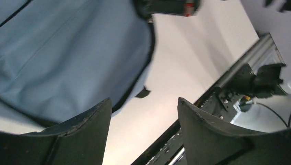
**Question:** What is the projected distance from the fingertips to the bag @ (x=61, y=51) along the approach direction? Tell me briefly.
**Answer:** Estimated 11.4cm.

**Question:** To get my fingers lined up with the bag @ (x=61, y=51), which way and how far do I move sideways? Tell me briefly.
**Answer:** Looks like 13.8cm to the left.

